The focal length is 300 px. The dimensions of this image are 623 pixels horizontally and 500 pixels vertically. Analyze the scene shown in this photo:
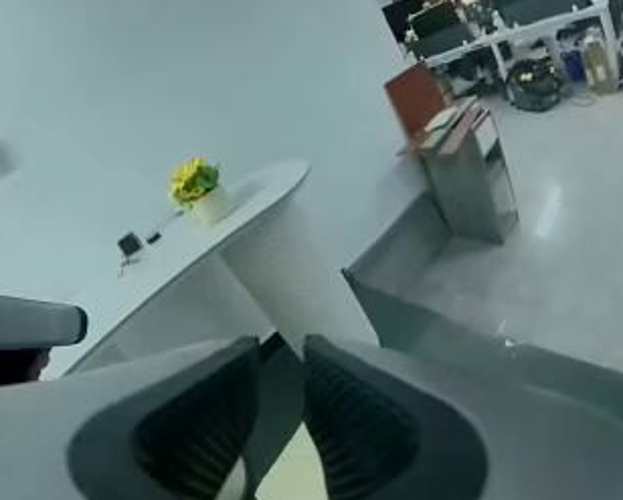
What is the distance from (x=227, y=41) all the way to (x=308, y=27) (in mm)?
431

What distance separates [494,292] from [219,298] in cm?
126.5

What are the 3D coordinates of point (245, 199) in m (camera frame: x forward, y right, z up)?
(0.795, -0.176, 0.133)

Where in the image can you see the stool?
(294, 486)

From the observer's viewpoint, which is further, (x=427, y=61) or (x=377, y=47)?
(x=427, y=61)

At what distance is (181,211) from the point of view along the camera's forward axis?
1057mm

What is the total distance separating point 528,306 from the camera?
125.1 centimetres

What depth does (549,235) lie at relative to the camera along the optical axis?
145.4 centimetres

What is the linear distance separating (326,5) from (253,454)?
197.4 cm

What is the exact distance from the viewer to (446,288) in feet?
5.232

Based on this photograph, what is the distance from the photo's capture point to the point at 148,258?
795 mm

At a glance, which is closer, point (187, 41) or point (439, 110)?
point (187, 41)

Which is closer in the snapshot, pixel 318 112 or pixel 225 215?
pixel 225 215

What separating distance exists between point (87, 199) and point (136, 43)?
59.5 cm

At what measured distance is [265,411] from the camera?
45.62 inches

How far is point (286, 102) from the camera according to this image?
119.9cm

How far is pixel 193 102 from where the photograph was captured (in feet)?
3.257

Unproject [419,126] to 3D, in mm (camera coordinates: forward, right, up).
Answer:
(1626, 640, 690)
